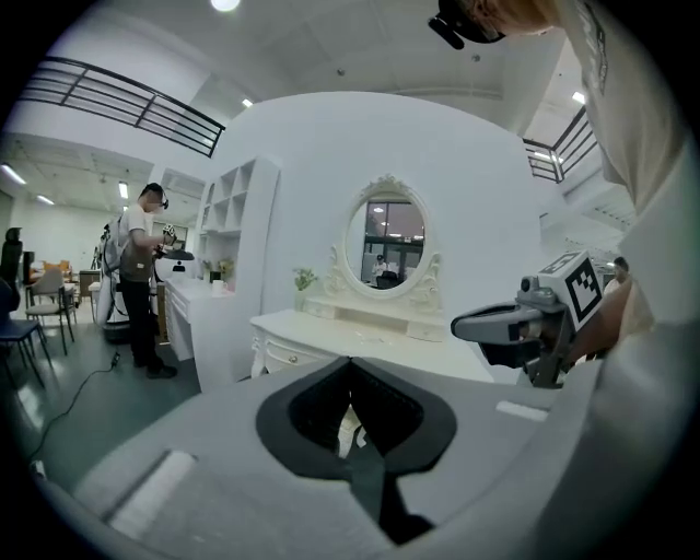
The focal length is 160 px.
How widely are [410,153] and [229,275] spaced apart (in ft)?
6.32

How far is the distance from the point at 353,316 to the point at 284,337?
422 millimetres

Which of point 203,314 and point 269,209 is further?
point 269,209

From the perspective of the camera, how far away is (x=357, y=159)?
3.312ft

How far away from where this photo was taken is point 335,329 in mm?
760

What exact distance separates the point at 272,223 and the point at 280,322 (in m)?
0.96

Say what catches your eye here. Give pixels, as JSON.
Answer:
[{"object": "person", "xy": [140, 280]}, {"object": "oval mirror", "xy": [384, 243]}]

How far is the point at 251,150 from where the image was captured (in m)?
1.60

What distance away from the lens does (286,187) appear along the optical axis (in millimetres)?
1285

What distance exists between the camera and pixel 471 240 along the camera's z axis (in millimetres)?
748

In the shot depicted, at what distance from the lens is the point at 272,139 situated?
4.685 ft

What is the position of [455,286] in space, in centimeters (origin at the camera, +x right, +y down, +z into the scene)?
(55.6, 4.1, 78.0)

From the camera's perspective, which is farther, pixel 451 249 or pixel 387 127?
pixel 387 127

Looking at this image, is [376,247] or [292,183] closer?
[376,247]

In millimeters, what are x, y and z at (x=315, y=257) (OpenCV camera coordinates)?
(-235, -144, 1130)

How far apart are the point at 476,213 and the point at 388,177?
0.53 m

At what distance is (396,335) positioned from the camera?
75.9 centimetres

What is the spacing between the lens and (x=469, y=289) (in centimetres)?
75.1
